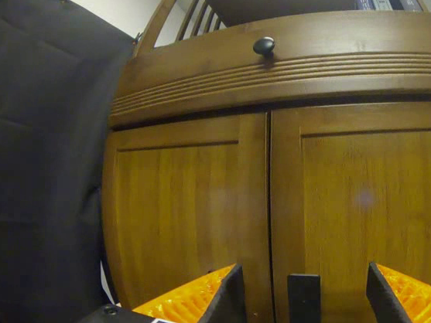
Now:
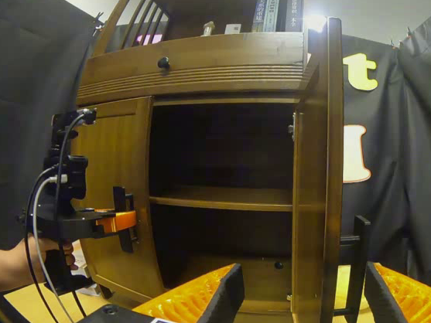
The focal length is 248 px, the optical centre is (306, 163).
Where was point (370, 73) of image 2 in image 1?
out of view
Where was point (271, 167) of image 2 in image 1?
hidden
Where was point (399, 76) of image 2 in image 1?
out of view
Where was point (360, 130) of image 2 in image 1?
out of view
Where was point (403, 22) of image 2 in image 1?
out of view
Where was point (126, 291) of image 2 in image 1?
out of view
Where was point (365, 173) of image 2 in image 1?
out of view
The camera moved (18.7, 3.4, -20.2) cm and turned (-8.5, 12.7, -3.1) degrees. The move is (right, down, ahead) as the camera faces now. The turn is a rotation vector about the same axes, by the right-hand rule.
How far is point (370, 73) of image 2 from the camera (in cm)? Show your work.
In image 1: out of view, so can't triangulate
Depth ≈ 130.0 cm
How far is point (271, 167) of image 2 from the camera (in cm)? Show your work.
In image 1: hidden, so can't triangulate
Depth ≈ 85.8 cm
